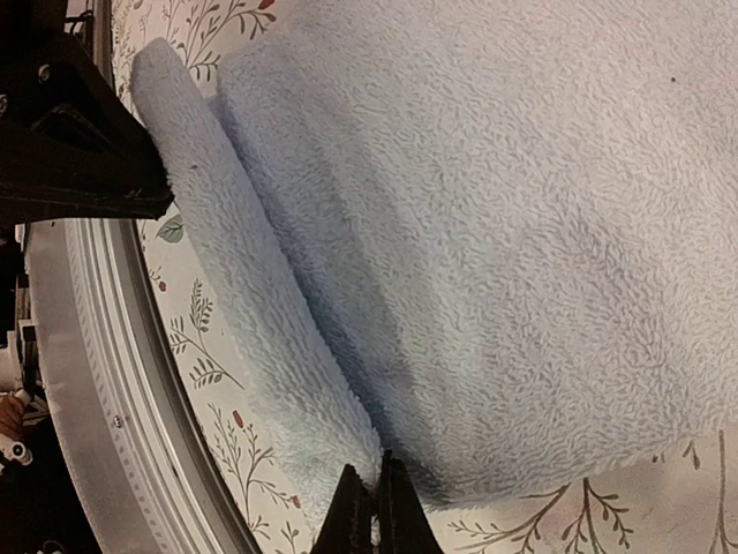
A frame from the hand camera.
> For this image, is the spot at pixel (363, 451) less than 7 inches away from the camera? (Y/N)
Y
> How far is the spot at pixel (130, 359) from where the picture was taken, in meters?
0.232
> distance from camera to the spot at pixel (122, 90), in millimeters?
244
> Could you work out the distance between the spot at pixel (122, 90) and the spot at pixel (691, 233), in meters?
0.346
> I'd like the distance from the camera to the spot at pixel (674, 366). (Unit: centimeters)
6.4
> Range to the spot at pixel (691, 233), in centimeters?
6.2
